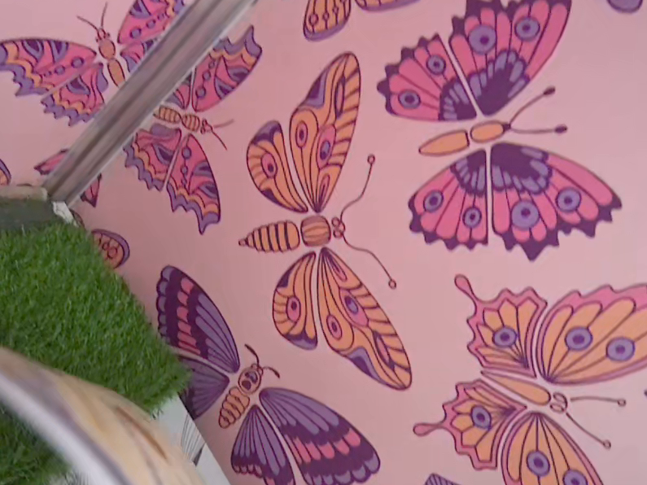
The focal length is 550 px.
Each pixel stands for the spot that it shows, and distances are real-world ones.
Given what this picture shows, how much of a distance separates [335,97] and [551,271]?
26.5 cm

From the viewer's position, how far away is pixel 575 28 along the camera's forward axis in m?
0.547

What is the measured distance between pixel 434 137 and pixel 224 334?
0.311 m

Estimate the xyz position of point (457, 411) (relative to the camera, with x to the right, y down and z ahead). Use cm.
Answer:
(12.9, 16.1, 58.0)

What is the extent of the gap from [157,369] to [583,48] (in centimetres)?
50.0

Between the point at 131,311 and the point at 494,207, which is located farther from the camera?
the point at 131,311

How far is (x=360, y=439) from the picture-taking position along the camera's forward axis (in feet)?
1.995

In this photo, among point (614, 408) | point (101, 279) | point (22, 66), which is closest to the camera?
point (22, 66)

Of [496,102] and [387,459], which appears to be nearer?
[496,102]

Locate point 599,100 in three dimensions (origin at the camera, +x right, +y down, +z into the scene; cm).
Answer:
(23.4, -11.5, 54.3)

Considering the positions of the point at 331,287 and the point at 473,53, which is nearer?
the point at 473,53

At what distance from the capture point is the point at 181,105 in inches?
25.94

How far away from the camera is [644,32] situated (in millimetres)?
534

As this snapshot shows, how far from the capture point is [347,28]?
0.600 m

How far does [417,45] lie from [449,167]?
0.386ft

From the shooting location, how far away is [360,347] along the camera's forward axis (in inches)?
23.84

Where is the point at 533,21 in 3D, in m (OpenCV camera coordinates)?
(0.183, -0.187, 0.555)

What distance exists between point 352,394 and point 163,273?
27.0 centimetres

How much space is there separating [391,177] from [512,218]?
0.119 m

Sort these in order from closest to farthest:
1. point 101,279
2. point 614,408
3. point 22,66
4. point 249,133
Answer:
point 22,66 < point 614,408 < point 101,279 < point 249,133

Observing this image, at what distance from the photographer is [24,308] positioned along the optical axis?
46.9 cm

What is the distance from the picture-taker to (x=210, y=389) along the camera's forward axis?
660 millimetres

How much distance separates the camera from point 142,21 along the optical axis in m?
0.582
